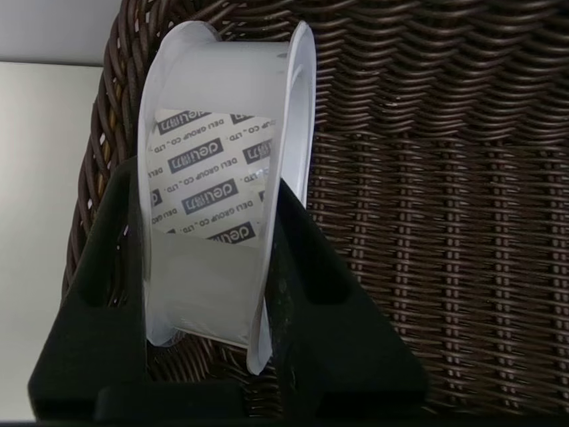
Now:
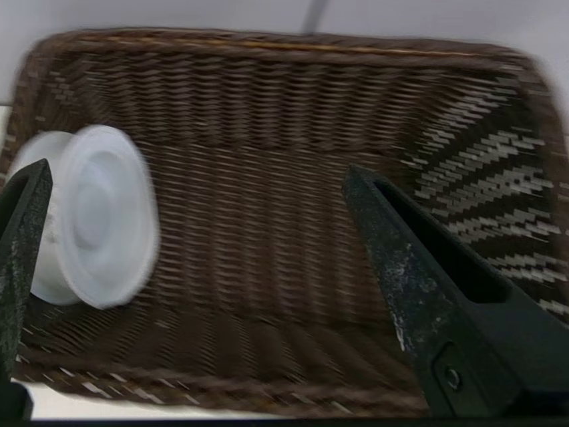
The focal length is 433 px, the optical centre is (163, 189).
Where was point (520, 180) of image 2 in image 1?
out of view
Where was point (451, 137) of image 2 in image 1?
out of view
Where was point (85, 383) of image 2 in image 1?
out of view
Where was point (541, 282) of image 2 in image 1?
out of view
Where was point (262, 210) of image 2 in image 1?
[477, 243]
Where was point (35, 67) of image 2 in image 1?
[141, 17]
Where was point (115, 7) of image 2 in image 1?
out of view
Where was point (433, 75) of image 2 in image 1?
out of view
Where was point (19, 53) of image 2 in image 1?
out of view
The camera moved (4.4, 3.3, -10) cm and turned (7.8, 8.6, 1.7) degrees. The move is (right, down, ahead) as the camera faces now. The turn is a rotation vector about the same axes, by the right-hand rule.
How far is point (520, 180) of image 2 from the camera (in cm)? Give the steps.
In image 1: out of view, so can't triangulate
Depth by eye ≈ 23.1 cm
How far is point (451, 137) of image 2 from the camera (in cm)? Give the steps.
In image 1: out of view, so can't triangulate
Depth by eye ≈ 27.8 cm
